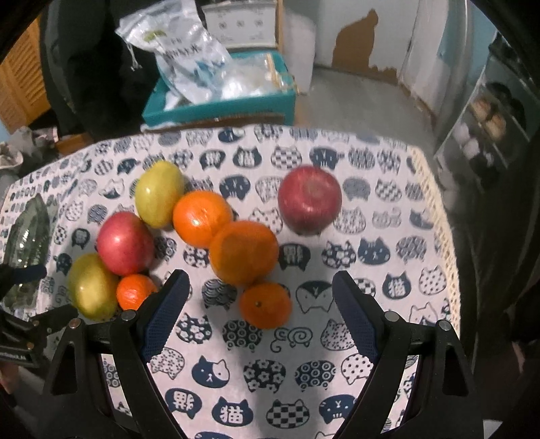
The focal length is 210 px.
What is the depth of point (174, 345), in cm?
18.0
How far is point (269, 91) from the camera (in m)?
0.401
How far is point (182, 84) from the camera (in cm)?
41.1
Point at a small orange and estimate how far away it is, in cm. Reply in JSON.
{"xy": [266, 305], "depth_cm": 16.8}
